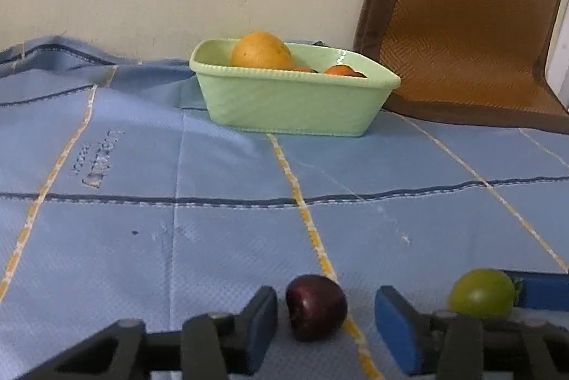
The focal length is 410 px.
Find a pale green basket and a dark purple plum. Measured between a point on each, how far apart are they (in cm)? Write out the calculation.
Pale green basket: pixel (295, 104), depth ≈ 30.6 cm
Dark purple plum: pixel (316, 307), depth ≈ 15.0 cm
Gap across the image ≈ 11.6 cm
Depth gap = 30.6 - 15.0 = 15.6 cm
Straight-line distance = √(gap across the image² + depth gap²) = √(11.6² + 15.6²) = 19.4 cm
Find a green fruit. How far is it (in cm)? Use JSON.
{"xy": [481, 294], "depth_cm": 17.1}
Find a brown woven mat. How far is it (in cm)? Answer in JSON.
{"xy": [463, 16], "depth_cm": 51.0}
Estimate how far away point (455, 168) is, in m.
0.327
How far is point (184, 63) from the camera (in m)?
0.426
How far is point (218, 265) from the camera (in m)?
0.186
